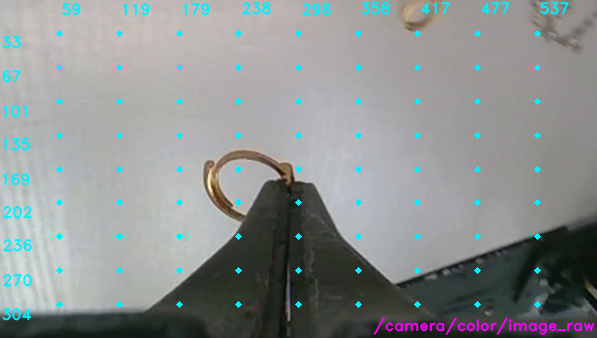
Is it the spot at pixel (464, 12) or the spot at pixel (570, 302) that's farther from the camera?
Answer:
spot at pixel (570, 302)
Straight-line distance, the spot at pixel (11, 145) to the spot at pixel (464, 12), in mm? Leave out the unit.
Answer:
225
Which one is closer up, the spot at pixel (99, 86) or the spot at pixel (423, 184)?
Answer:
spot at pixel (99, 86)
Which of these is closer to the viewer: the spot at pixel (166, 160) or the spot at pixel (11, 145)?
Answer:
spot at pixel (11, 145)
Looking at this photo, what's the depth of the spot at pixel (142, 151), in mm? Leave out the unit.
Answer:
296
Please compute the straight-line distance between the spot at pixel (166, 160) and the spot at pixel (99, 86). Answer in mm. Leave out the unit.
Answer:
56
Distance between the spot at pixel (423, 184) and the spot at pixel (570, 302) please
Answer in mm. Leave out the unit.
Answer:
272
